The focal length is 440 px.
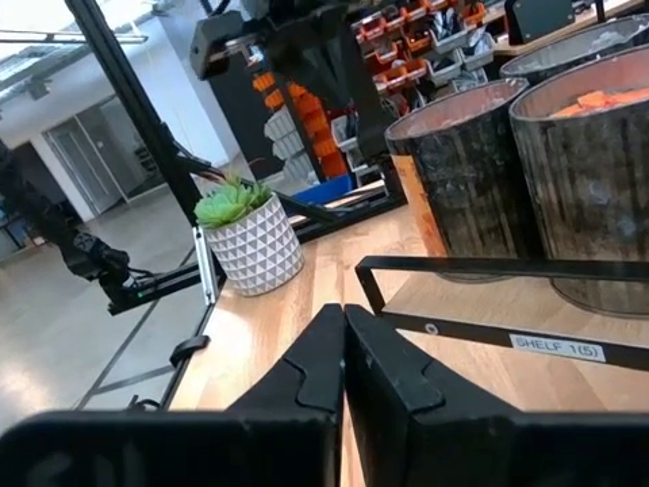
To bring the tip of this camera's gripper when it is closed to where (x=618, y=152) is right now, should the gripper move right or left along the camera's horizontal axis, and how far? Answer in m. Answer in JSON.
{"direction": "right", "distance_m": 0.095}

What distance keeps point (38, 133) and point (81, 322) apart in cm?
288.2

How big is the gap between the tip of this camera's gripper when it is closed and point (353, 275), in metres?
0.531

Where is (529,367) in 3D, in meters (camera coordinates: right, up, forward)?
(0.173, -0.105, 0.382)

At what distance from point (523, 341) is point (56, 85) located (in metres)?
6.186

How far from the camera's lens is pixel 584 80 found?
21.2 cm

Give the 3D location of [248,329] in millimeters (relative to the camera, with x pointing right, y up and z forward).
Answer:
(-110, -122, 620)

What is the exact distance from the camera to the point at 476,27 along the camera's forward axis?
7.054 ft

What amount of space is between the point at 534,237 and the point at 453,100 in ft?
0.326

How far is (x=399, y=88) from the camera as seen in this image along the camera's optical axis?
2290 millimetres

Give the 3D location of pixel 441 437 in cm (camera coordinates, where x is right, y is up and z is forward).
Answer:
(1.3, -2.2, 5.0)

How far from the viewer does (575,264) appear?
0.172 meters

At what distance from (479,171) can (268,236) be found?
1.582 ft

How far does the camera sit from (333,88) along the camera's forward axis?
371 millimetres

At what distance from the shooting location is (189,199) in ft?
2.576

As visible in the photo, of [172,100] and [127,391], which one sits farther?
[172,100]

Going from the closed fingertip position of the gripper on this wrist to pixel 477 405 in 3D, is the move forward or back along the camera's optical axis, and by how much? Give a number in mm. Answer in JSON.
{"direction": "back", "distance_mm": 49}

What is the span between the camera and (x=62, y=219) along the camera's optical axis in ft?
2.599

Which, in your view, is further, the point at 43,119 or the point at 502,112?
the point at 43,119

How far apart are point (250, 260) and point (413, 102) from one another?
189.3 centimetres

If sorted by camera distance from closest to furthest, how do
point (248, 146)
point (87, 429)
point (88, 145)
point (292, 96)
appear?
point (87, 429), point (292, 96), point (248, 146), point (88, 145)

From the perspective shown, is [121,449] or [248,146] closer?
[121,449]

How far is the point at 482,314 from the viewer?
0.221 meters

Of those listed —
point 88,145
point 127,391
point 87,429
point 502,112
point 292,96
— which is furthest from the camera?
point 88,145

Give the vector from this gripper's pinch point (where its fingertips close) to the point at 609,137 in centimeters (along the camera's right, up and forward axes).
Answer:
(9.1, 5.4, 4.2)

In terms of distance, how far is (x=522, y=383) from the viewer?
14.60 inches

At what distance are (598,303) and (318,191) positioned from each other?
8.601 feet
